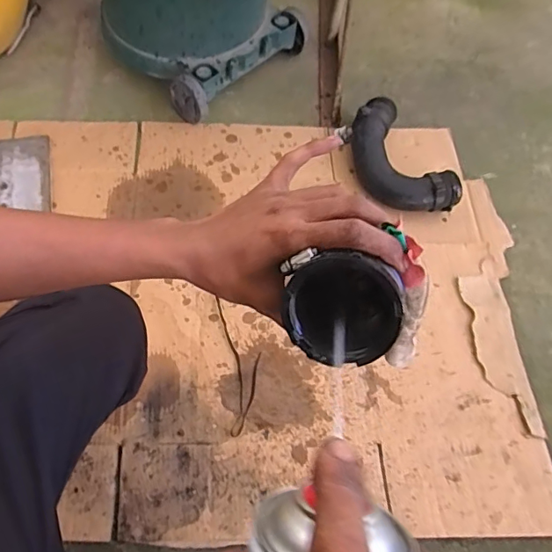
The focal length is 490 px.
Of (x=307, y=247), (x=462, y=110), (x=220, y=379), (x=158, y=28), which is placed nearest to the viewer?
(x=307, y=247)

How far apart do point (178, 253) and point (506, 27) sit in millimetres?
1285

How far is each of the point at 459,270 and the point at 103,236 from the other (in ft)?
2.465

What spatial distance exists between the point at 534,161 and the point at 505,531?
2.372 feet

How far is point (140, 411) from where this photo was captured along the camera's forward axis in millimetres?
753

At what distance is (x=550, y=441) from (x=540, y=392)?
7.8 cm

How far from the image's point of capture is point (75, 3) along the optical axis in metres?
1.163

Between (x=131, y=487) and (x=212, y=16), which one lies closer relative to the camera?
(x=131, y=487)

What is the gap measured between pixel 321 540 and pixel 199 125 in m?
0.992

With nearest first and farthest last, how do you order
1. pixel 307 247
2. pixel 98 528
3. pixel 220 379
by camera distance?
1. pixel 307 247
2. pixel 98 528
3. pixel 220 379

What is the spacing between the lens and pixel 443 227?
1.004 m

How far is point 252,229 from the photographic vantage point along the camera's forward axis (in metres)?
0.376

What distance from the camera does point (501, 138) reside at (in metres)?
1.149

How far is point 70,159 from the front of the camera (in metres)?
0.954

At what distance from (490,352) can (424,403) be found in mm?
155

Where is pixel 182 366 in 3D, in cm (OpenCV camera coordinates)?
(-16.1, 15.0, 79.9)

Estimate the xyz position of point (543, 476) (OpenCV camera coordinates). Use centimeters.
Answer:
(39.2, 30.6, 81.5)

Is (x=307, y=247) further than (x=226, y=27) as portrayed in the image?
No

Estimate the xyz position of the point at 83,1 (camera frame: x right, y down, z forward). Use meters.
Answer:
(-0.476, -0.666, 1.163)

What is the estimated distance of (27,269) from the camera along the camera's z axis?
0.329 m

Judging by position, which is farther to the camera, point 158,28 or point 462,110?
point 462,110

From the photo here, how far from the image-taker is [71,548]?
652mm

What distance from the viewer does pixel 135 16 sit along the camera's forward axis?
3.064 feet
